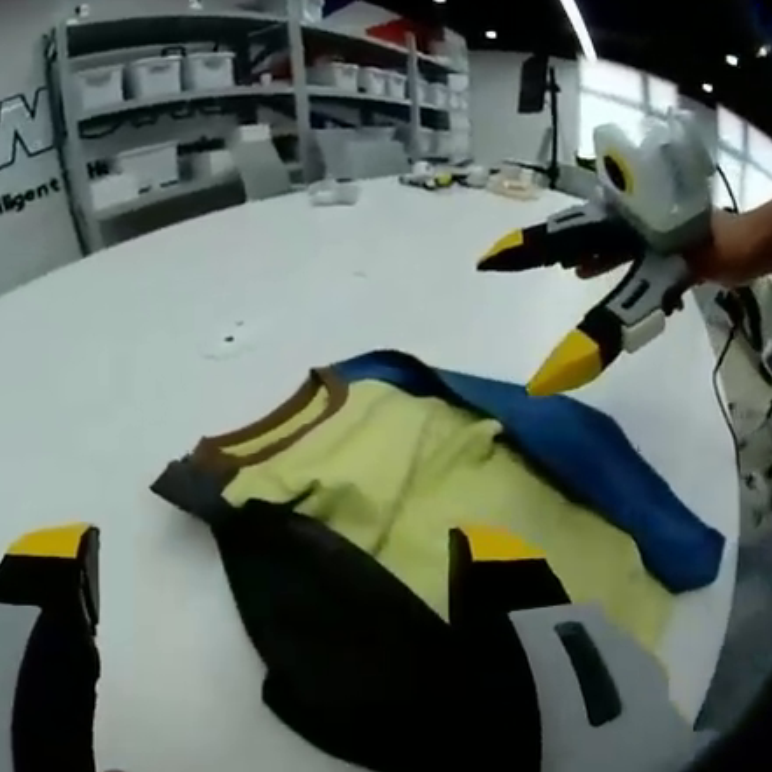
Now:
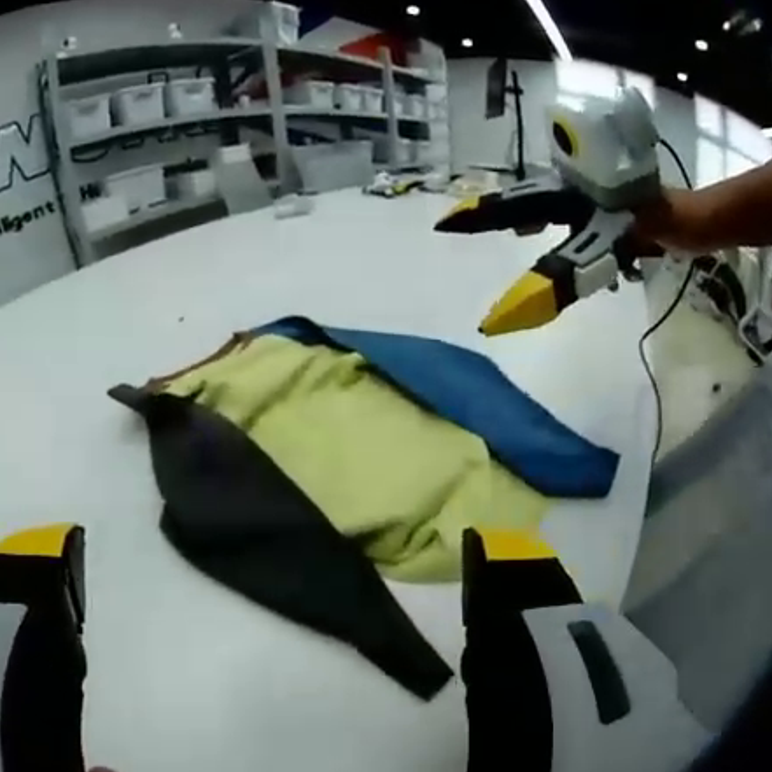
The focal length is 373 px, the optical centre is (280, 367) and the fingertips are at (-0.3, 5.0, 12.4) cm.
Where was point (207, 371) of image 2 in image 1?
[307, 452]
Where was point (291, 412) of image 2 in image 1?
[429, 514]
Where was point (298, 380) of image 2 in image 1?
[421, 455]
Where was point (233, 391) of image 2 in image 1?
[359, 494]
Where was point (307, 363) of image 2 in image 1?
[426, 426]
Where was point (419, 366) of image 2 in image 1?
[556, 437]
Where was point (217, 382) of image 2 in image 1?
[335, 480]
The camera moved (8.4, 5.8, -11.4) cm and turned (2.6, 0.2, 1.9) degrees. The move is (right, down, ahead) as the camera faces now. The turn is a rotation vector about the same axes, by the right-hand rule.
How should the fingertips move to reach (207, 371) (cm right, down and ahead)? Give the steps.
Same point in image 1: (307, 452)
Lens distortion: small
Corrected for the turn = (307, 452) rotated by (-2.6, -0.2, -1.9) degrees = (309, 469)
Shift in x = 309 - 207 = 102 px
Pixels from centre = 309 - 280 = 29 px
Depth = (focal length × move right - pixels from centre × move ahead) / shift = (373 × 8.4 - 29 × (-11.4)) / 102 = (3133.2 - (-330.6)) / 102 = 3463.8 / 102 = 34.0 cm
Right of the camera = (x - centre x) × depth / focal length = (207 - 280) × 34.0 / 373 = -6.7 cm
Down from the camera = (y - centre y) × depth / focal length = (371 - 367) × 34.0 / 373 = 0.4 cm
Offset = (right, down, depth) - fingertips = (-6.7, 0.4, 34.0) - (-0.3, 5.0, 12.4) = (-6.4, -4.6, 21.6) cm
Between the fingers? no
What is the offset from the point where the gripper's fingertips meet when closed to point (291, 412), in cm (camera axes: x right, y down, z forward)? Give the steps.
Same point in image 1: (429, 514)
Lens distortion: too large to triangulate
Depth ≈ 31.5 cm
Right of the camera = (x - centre x) × depth / focal length = (291 - 280) × 31.5 / 373 = 0.9 cm
Down from the camera = (y - centre y) × depth / focal length = (412 - 367) × 31.5 / 373 = 3.8 cm
Offset = (right, down, depth) - fingertips = (0.9, 3.8, 31.5) - (-0.3, 5.0, 12.4) = (1.2, -1.2, 19.1) cm
Between the fingers? no
